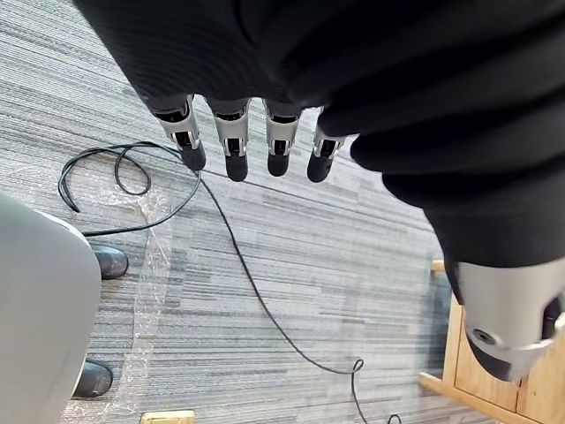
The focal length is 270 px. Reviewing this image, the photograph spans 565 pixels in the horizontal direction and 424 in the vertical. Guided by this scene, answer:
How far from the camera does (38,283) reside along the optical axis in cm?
16.2

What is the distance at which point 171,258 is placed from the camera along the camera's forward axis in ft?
2.04

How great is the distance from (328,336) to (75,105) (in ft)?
2.82

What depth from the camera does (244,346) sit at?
0.69 m

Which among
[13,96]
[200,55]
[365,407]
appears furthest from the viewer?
[365,407]

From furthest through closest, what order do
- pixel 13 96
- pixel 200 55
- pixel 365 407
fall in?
pixel 365 407
pixel 13 96
pixel 200 55

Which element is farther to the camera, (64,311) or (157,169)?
(157,169)

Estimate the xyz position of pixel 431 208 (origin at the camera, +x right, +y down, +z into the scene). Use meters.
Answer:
(0.037, -0.003, 0.069)

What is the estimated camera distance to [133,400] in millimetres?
578

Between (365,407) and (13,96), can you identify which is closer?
(13,96)

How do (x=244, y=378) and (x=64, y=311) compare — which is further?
(x=244, y=378)

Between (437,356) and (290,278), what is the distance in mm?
699

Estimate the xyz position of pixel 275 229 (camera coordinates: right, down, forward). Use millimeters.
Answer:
(-37, 28, 744)

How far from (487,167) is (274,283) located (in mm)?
714

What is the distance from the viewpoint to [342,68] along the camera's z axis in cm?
5.1

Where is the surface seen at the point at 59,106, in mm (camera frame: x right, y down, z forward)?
(-470, -231, 541)

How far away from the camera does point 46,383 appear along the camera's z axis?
171 mm

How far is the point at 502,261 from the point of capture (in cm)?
7.8

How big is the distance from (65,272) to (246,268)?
1.733 ft

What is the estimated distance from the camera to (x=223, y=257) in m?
0.68

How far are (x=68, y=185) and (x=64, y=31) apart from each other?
32.7 cm

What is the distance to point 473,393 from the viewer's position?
830 mm

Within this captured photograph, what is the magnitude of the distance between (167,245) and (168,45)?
621 millimetres
